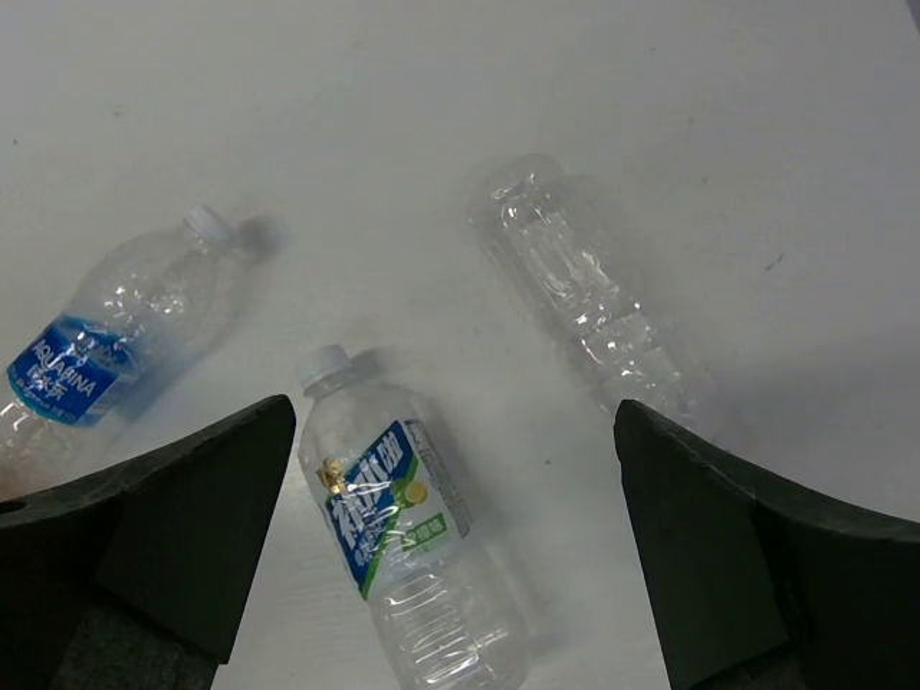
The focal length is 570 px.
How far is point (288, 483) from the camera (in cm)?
34.0
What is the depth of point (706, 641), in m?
0.090
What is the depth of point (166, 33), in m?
0.395
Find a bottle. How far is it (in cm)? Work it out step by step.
Location: (449, 624)
Edges: (344, 553), (460, 499)
Apparent size = √((460 - 344)² + (553 - 499)²) = 128 px
True size ≈ 6.2 cm
Distance from the camera = focal length · true size / apparent size = 570 · 6.2 / 128 = 27.6 cm
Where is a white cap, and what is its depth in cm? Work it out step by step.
Location: (327, 360)
Edges: (298, 375), (346, 352)
Apparent size = √((346 - 298)² + (375 - 352)²) = 53 px
True size ≈ 2.9 cm
Distance from the camera = focal length · true size / apparent size = 570 · 2.9 / 53 = 31.2 cm
